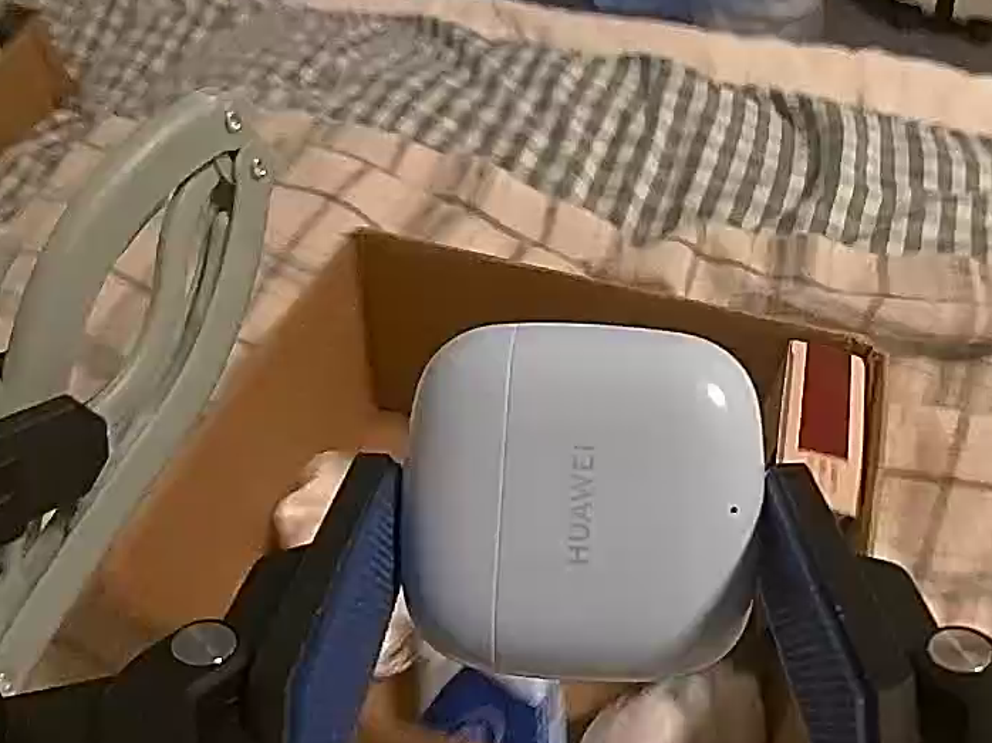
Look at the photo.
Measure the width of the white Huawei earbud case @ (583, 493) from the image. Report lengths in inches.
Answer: 1.8in
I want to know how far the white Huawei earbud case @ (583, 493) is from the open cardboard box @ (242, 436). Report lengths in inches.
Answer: 8.8in
